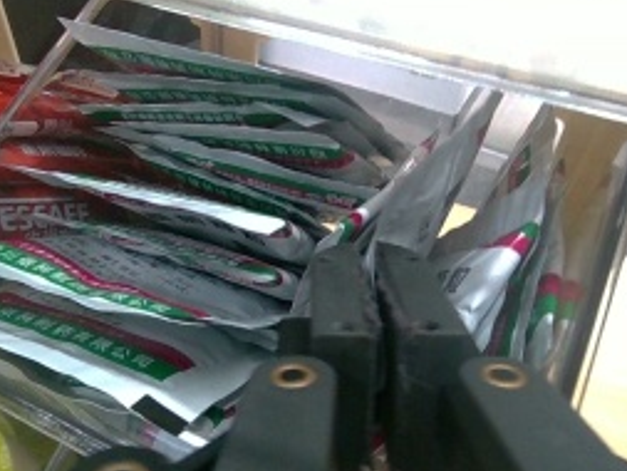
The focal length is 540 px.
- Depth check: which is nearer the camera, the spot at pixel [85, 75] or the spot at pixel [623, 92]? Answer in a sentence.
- Comparing the spot at pixel [85, 75] with the spot at pixel [623, 92], the nearer to the camera is the spot at pixel [623, 92].
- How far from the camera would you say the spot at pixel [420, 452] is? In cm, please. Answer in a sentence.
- The spot at pixel [420, 452] sits 7.3 cm from the camera.
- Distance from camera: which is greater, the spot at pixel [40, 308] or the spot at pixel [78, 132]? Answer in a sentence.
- In this photo, of the spot at pixel [40, 308] and the spot at pixel [78, 132], the more distant one is the spot at pixel [78, 132].
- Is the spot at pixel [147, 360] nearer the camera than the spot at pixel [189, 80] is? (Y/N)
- Y
